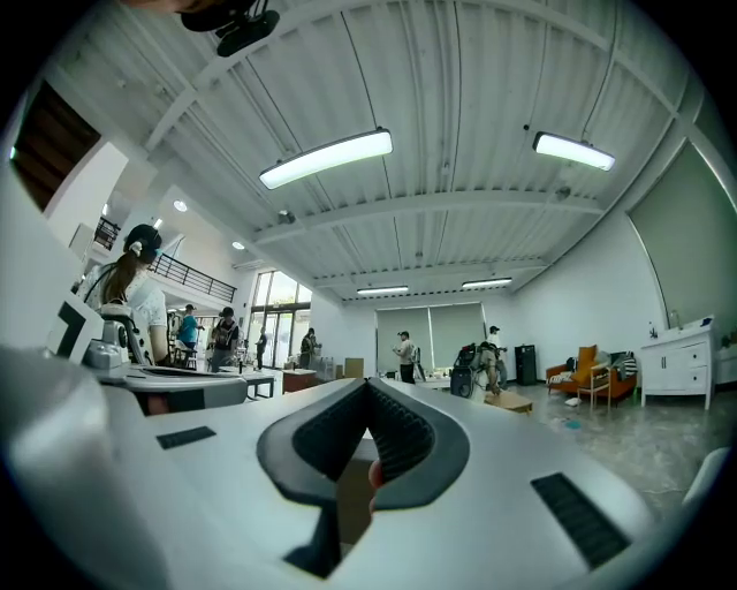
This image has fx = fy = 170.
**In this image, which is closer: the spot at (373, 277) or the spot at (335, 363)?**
spot at (373, 277)

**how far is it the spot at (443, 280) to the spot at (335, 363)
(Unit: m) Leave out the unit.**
4.21

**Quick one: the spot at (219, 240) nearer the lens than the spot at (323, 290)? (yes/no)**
no

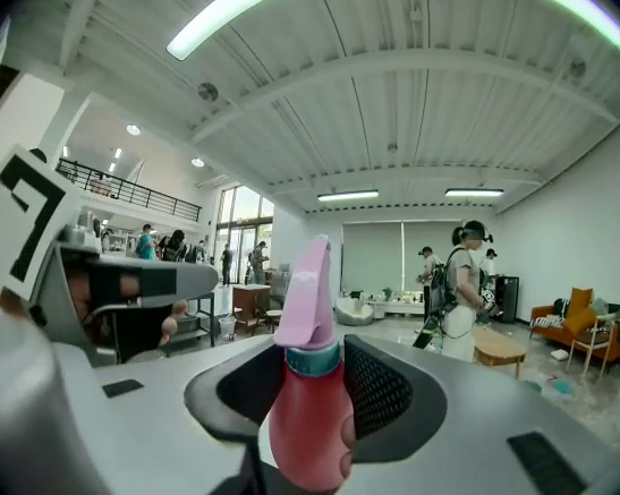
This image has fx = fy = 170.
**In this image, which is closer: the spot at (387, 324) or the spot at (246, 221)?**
spot at (387, 324)

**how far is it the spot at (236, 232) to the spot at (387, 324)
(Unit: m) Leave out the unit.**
5.95

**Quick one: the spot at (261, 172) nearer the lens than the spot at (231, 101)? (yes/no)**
no

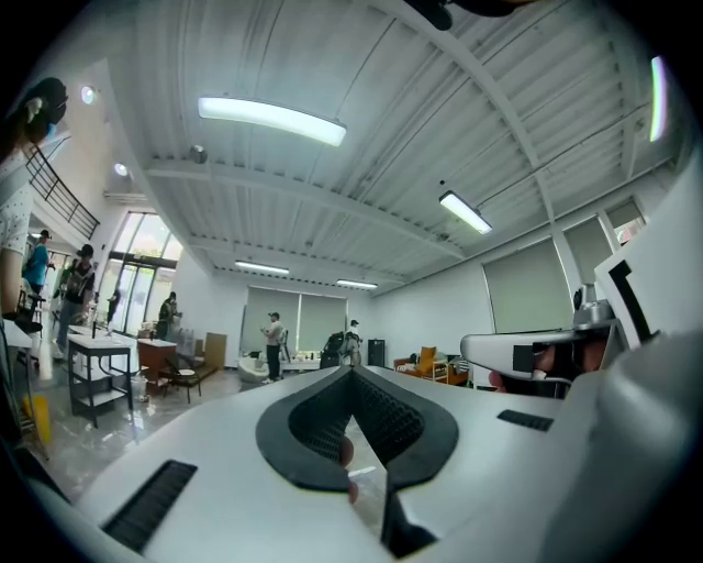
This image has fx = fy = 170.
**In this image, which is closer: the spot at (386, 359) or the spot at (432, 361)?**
spot at (432, 361)

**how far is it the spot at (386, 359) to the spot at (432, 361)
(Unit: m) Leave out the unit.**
2.29

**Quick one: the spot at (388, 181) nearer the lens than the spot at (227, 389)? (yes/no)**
yes

